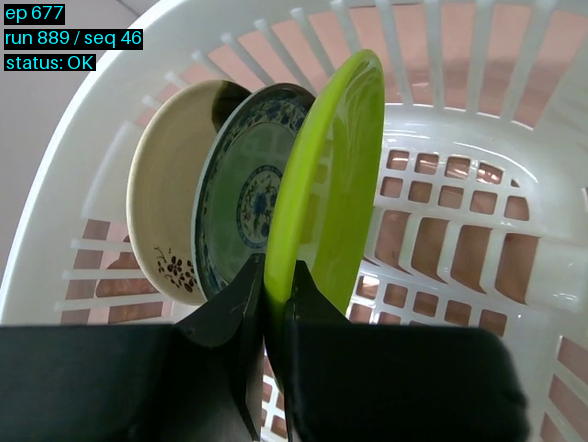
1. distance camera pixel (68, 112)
211mm
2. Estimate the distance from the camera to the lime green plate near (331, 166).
179mm
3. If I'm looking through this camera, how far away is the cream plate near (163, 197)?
212mm
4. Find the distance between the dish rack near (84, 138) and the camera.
219mm
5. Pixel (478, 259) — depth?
215mm
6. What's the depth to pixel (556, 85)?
175mm
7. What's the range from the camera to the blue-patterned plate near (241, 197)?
210mm
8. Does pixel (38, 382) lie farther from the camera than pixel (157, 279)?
no
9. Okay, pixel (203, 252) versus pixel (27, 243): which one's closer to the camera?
pixel (203, 252)
